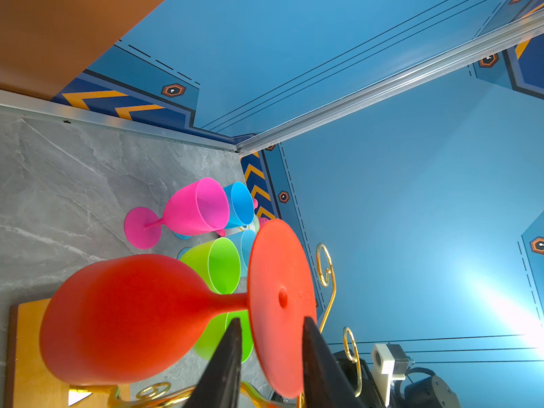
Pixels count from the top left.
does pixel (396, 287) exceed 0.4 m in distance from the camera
Yes
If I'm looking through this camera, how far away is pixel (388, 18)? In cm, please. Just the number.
42.0
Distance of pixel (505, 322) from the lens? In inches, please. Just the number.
26.2
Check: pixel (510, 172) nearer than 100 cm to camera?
Yes
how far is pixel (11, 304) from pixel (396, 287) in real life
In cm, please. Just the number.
88.4
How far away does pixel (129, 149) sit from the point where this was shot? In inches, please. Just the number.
17.5
